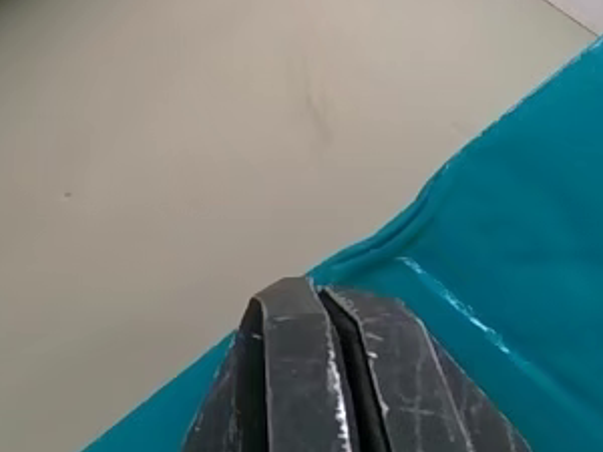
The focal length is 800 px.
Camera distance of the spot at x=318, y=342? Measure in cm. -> 7.5 cm
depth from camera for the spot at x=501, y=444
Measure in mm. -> 66 mm
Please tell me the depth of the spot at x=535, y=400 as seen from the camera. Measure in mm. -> 104 mm
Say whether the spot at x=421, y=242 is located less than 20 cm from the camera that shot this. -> Yep
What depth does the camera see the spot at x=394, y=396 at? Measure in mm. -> 70 mm
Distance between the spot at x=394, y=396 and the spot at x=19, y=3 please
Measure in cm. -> 23.7 cm
